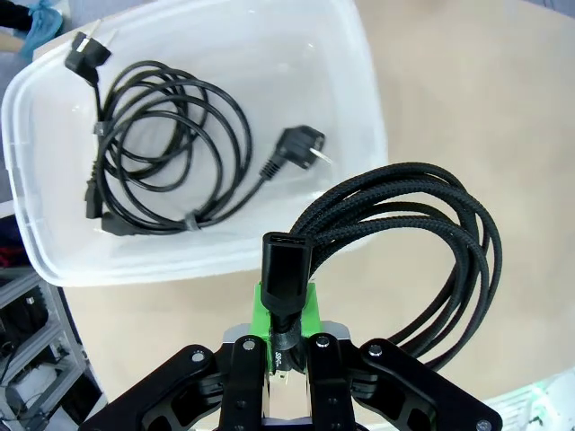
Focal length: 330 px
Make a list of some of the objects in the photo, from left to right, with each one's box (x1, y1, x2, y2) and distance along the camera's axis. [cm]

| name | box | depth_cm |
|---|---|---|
| white plastic bin | [2, 0, 387, 286] | 30.1 |
| black power cord | [65, 32, 324, 235] | 30.1 |

